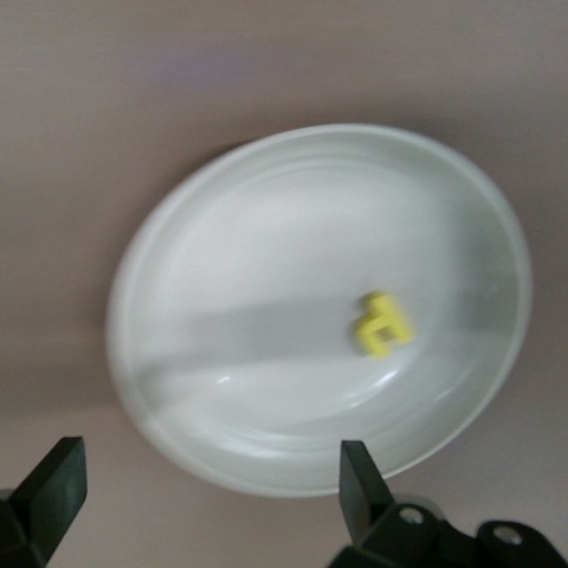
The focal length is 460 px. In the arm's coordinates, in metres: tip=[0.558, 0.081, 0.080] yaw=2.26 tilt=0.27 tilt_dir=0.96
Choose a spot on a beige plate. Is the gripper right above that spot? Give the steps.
Beige plate: at (220, 355)
Spot straight below the gripper: (212, 344)
Error right in the picture ≈ 0.003 m
Error up in the picture ≈ -0.007 m
Picture right, in the arm's axes = (cos(yaw), sin(yaw)) = (cos(2.26), sin(2.26)) = (-0.636, 0.772)
Picture up, in the arm's axes = (-sin(yaw), cos(yaw)) = (-0.772, -0.636)
Move = error right · picture right + error up · picture up = 0.003 · (-0.636, 0.772) + (-0.007) · (-0.772, -0.636) = (0.003, 0.007) m
Target = tip + move = (0.558, 0.081) + (0.003, 0.007) = (0.561, 0.088) m
Length of the move = √(0.003² + 0.007²) = 0.008 m
Lined up (within 0.02 m)? 0.008 < 0.02, so yes
